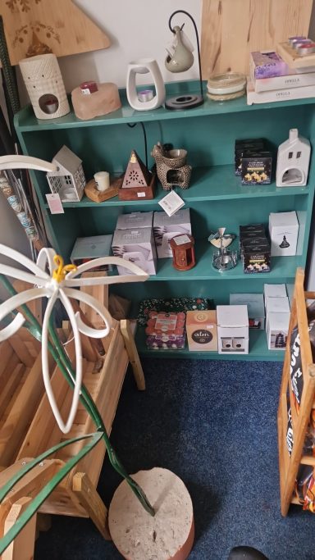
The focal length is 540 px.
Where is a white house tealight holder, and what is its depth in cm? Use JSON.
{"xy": [293, 161], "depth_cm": 131.7}
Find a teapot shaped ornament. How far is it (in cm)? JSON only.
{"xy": [179, 52], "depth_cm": 123.2}
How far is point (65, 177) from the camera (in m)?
1.436
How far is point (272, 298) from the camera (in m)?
1.629
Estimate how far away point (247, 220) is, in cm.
159.9
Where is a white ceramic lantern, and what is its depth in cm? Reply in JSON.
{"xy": [45, 86], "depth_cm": 129.8}
